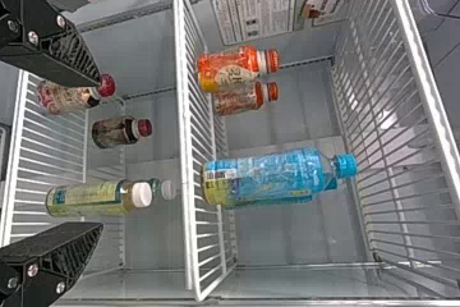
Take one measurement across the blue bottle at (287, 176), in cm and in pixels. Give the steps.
Real size ~ 20.4 cm
Endpoints: (204, 186), (356, 169)
Apparent size = sqrt((356 - 204)**2 + (186 - 169)**2) = 153 px
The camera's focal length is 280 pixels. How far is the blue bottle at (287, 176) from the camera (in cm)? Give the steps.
Distance from the camera = focal length * real size / apparent size = 280 * 20.4 / 153 = 37.3 cm
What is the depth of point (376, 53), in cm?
42.4
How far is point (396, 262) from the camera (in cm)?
46.7
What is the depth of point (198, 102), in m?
0.477
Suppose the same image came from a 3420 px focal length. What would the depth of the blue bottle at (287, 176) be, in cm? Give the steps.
Distance from the camera = focal length * real size / apparent size = 3420 * 20.4 / 153 = 456.0 cm
